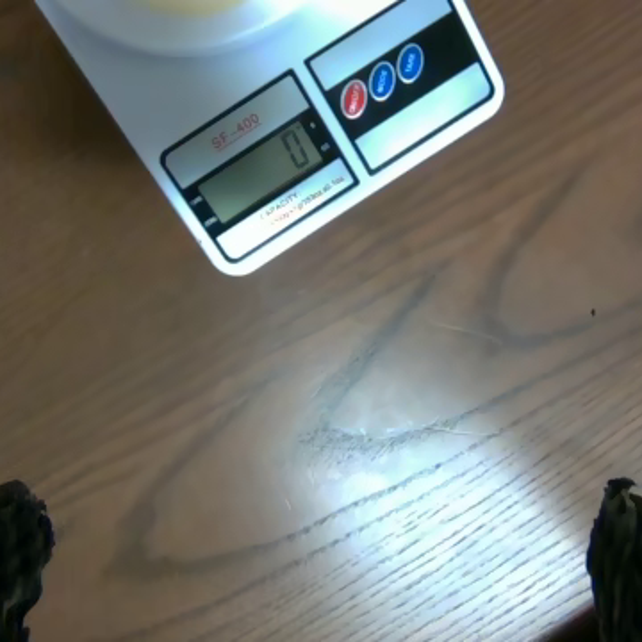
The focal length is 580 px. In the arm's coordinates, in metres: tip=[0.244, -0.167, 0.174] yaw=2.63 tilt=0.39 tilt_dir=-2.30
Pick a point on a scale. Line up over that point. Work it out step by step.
Scale: at (282, 100)
Spot straight below the gripper: (289, 363)
Error right in the image ~ -0.004 m
Error up in the image ~ 0.115 m
Image right, in the arm's axes = (cos(yaw), sin(yaw)) = (cos(2.63), sin(2.63)) = (-0.872, 0.490)
Image up, in the arm's axes = (-sin(yaw), cos(yaw)) = (-0.490, -0.872)
Move = error right * image right + error up * image up = -0.004 * (-0.872, 0.490) + 0.115 * (-0.490, -0.872) = (-0.053, -0.102) m
Target = tip + move = (0.244, -0.167) + (-0.053, -0.102) = (0.191, -0.269) m
Distance to move = sqrt((-0.053)**2 + (-0.102)**2) = 0.115 m
Lined up already (within 0.02 m)? 0.115 >= 0.02, so no
